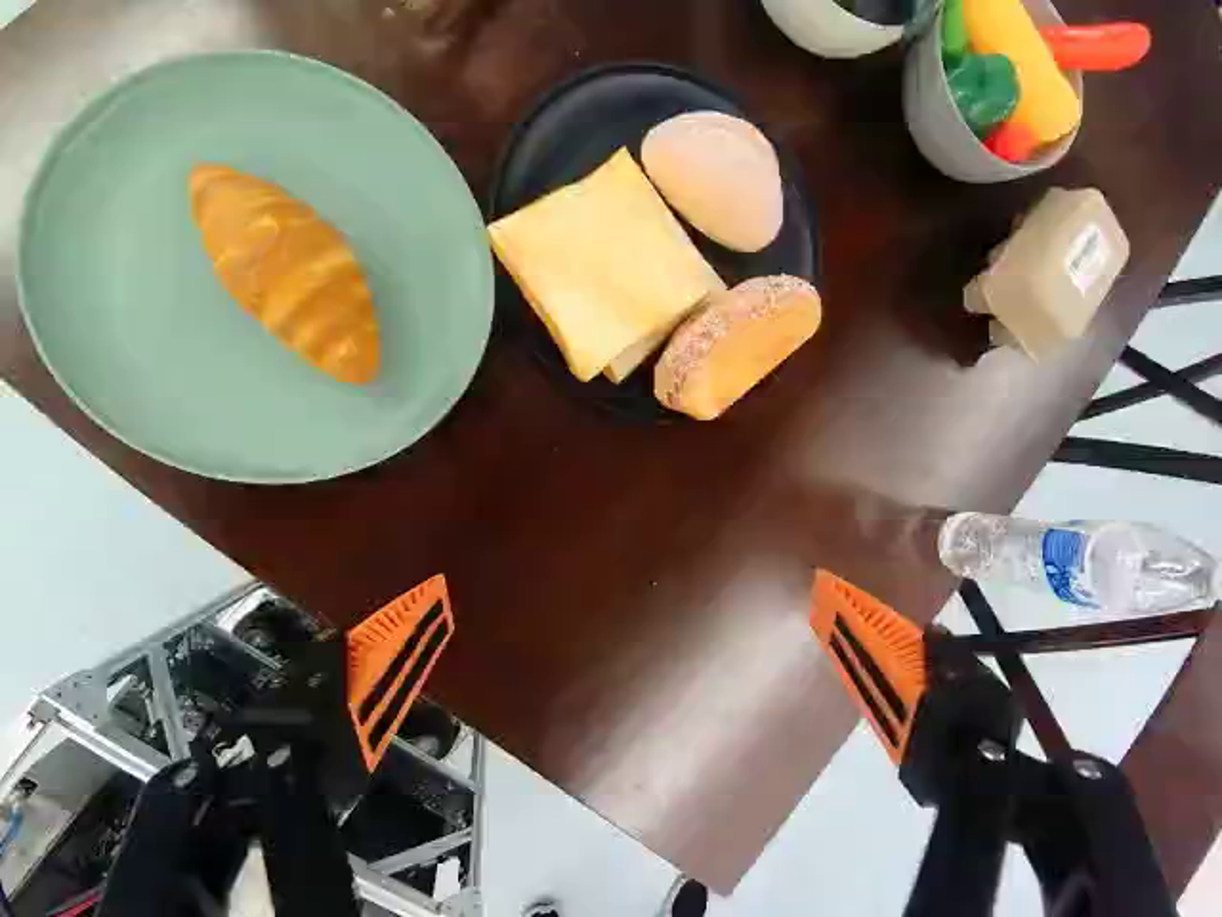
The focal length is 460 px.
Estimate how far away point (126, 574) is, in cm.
84.8
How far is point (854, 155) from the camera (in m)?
0.390
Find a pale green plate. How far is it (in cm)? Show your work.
Pixel: (419, 228)
Edges: (255, 52), (255, 482)
Size in the image = 482 - 52 = 430 px
Real size ≈ 25.7 cm
Distance = focal length * real size / size in the image = 460 * 25.7 / 430 = 27.5 cm
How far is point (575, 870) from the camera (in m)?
1.165
